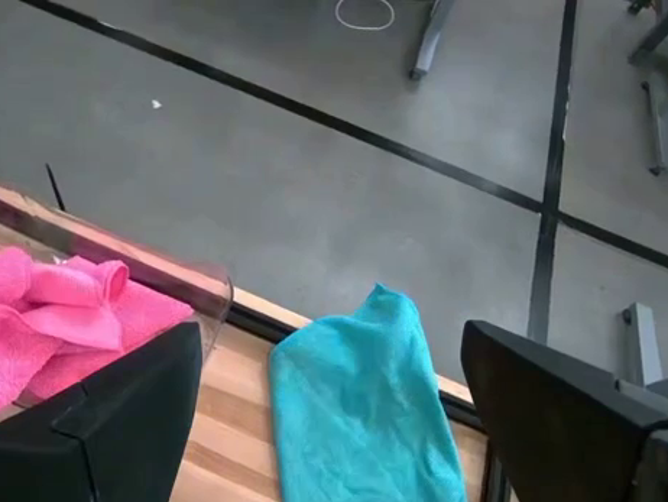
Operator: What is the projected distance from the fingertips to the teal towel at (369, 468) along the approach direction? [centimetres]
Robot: 26.1cm ahead.
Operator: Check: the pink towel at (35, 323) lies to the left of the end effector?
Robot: Yes
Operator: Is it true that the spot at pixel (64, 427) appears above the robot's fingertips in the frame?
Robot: No.
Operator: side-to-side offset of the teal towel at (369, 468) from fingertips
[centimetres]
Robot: I'd say 6.3cm right.
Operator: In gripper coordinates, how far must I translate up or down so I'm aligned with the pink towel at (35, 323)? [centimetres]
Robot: Shift 13.3cm down.
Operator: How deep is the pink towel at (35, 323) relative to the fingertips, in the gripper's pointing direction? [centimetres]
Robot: Approx. 25.7cm.
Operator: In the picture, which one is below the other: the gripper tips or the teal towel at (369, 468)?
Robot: The teal towel at (369, 468) appears below the gripper tips in the picture.
